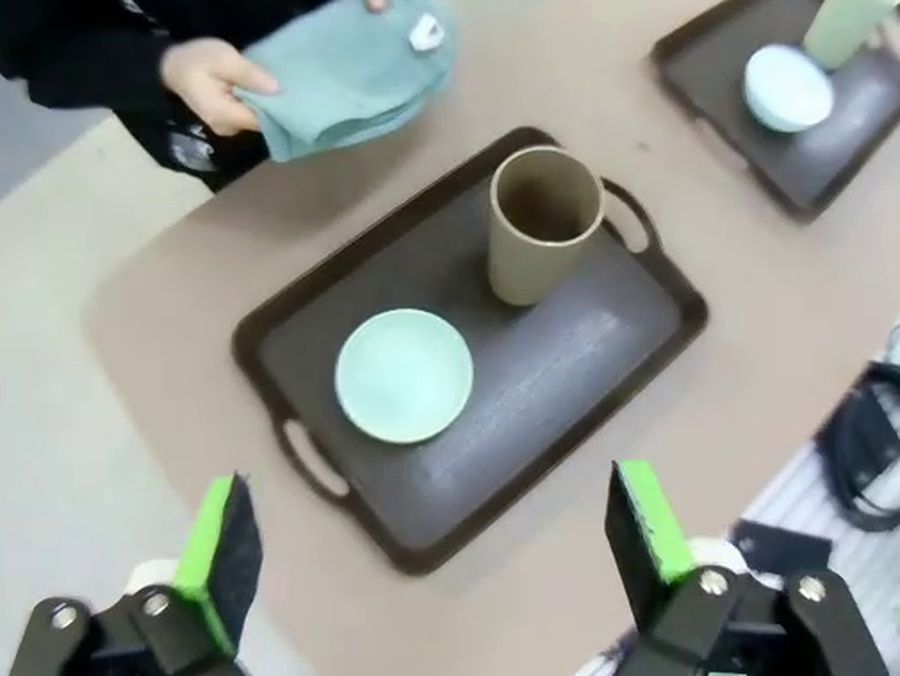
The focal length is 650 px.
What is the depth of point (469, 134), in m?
0.69
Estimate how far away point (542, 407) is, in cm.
59.5
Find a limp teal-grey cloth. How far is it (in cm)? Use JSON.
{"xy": [353, 75], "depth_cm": 56.9}
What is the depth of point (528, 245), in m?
0.48
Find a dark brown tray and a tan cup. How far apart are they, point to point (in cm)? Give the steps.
Dark brown tray: pixel (558, 364), depth ≈ 61.0 cm
Tan cup: pixel (548, 198), depth ≈ 56.0 cm
Difference in the image plane ≈ 15.1 cm
Depth difference = 61.0 - 56.0 = 5.0 cm
Total distance = √(difference in the image plane² + depth difference²) = √(15.1² + 5.0²) = 15.9 cm
